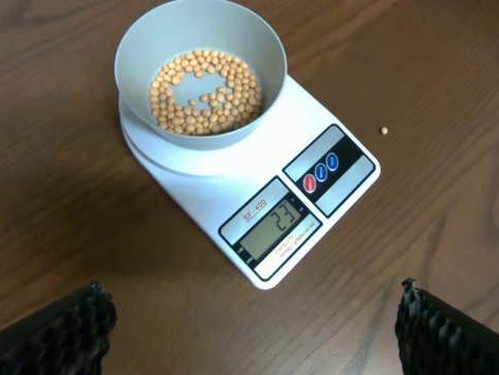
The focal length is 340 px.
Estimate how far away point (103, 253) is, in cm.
26.9
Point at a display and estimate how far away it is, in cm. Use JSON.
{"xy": [282, 219], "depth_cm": 27.2}
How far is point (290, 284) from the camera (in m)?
0.273
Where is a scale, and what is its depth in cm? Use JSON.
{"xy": [266, 191], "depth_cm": 27.5}
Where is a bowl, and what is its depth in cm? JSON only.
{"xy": [185, 26], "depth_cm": 26.9}
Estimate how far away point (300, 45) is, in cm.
35.3
